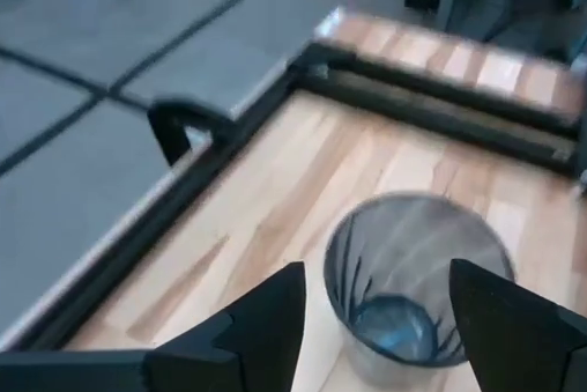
Query: Need depth of the cup at column 414, row 288 from the camera. Report lengths in inches. Round it. Spell it out.
Result: Eleven inches
Query: For the next grasp on the cup at column 414, row 288, shift left or shift right?
Result: Right
Query: Do the fingers need to come up or go down in the wrist cam's view to aim at the cup at column 414, row 288?
Result: Down
